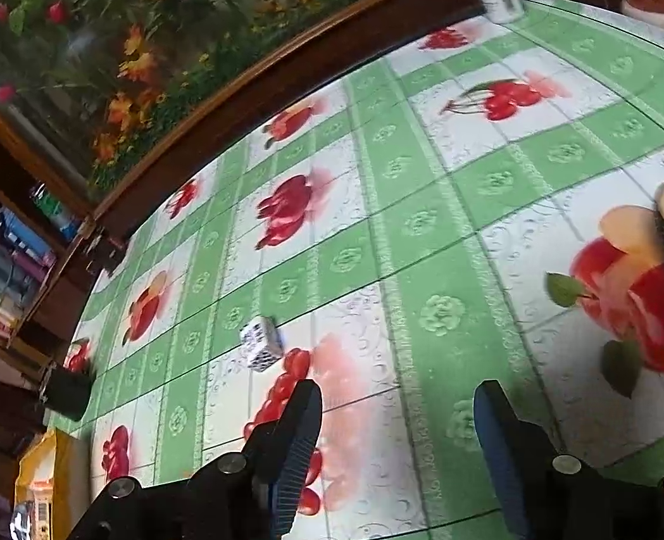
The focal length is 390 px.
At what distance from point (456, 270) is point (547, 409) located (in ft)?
0.291

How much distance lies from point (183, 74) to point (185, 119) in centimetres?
15.2

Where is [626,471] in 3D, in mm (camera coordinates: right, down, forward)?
(102, 72, 94)

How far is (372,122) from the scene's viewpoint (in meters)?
0.346

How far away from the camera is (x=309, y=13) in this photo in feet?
3.206

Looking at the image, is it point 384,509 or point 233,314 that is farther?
point 233,314

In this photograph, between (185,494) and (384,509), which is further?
(384,509)

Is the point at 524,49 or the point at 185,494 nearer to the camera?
the point at 185,494

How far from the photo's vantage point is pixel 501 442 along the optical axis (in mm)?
80

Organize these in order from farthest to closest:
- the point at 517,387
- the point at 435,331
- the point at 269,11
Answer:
1. the point at 269,11
2. the point at 435,331
3. the point at 517,387

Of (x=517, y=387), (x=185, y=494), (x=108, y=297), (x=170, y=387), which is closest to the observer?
(x=185, y=494)

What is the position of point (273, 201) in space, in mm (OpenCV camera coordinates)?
(-56, -64, 360)

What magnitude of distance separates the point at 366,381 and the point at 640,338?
130 mm

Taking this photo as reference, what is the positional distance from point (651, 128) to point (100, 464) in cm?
52.1

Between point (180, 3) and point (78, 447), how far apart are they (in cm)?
116.9

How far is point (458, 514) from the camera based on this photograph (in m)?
0.124

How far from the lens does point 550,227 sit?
0.174 metres

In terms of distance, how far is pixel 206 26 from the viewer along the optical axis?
99.3 cm

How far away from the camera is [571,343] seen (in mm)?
136

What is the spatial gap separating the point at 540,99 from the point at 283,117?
340 mm

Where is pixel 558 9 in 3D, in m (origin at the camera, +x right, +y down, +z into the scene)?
(0.223, -0.283, 0.290)

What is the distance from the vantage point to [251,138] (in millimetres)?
508

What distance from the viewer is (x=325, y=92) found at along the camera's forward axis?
1.535 ft
